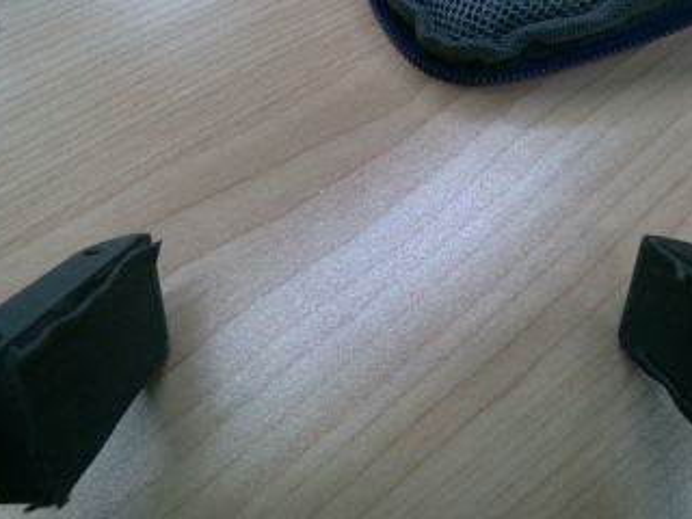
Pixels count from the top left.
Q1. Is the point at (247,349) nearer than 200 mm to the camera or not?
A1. Yes

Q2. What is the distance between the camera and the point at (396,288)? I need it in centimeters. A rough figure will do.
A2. 10 cm

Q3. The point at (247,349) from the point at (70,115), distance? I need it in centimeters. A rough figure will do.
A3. 8 cm

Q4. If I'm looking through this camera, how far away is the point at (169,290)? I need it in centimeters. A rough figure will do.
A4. 10 cm

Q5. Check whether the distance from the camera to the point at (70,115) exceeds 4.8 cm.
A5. Yes

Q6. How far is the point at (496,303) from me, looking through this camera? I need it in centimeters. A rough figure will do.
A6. 10 cm

